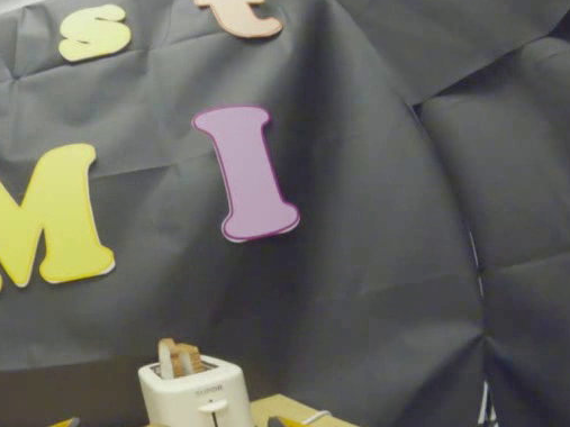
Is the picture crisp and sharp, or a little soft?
A little soft

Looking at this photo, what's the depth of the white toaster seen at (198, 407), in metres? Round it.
0.38m

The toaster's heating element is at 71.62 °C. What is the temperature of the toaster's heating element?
71.62 °C

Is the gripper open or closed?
Open

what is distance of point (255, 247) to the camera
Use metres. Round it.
0.71m

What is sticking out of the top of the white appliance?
Slices of bread

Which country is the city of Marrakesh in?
Morocco

